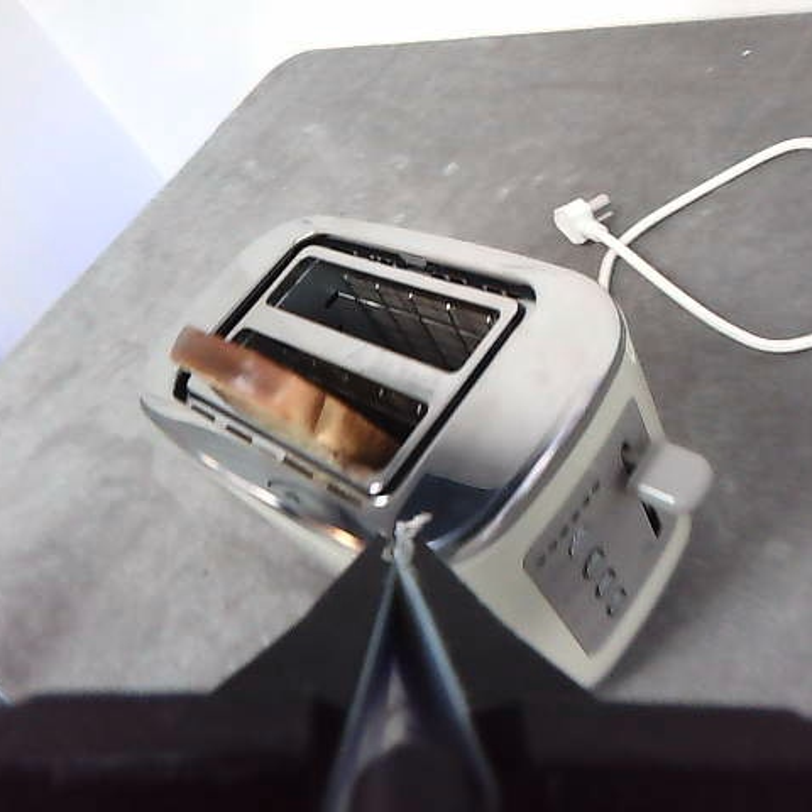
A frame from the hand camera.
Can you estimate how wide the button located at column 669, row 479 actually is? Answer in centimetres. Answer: Around 2.7cm, I'd say.
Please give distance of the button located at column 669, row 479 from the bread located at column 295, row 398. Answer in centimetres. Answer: 14.8cm or so.
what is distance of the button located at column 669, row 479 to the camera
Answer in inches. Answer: Depth: 11.6in.
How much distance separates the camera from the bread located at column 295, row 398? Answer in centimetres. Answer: 29.5cm or so.
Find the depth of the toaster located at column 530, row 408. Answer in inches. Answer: Looks like 11.2in.
